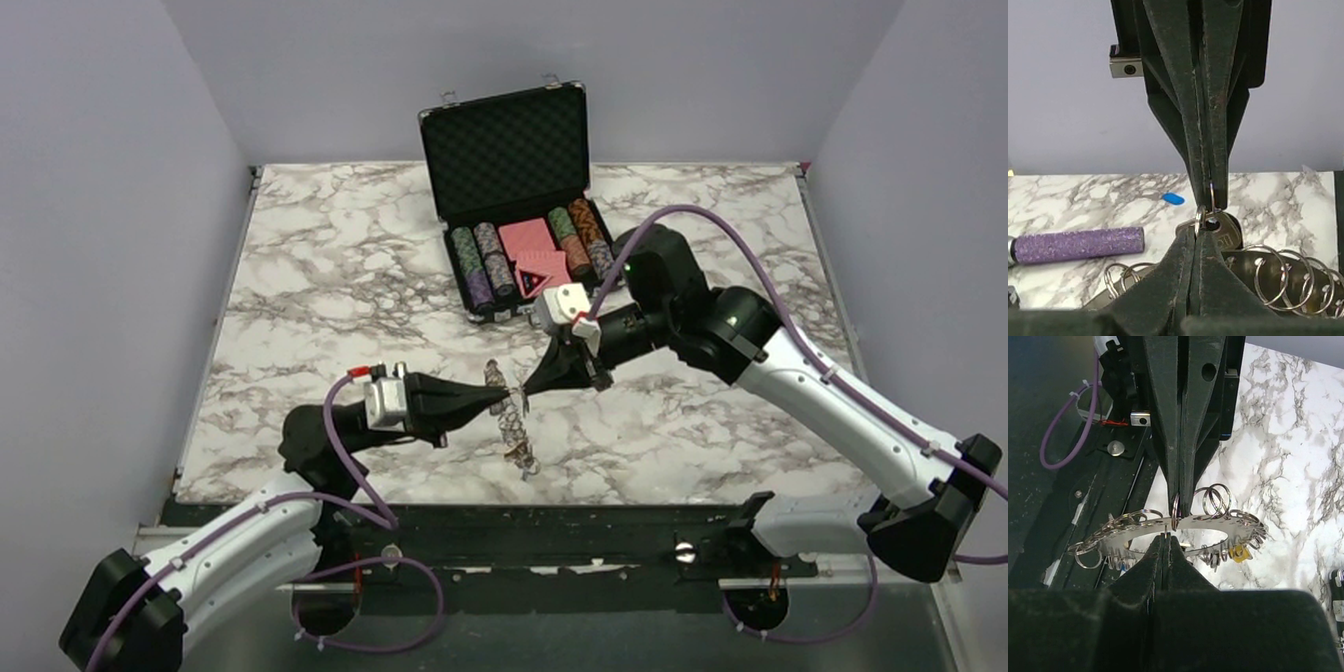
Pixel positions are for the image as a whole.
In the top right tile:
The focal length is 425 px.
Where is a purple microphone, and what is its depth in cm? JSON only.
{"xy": [1072, 244], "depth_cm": 60.3}
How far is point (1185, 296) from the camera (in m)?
0.09
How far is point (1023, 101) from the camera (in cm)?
89.1
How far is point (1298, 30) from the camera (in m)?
0.71
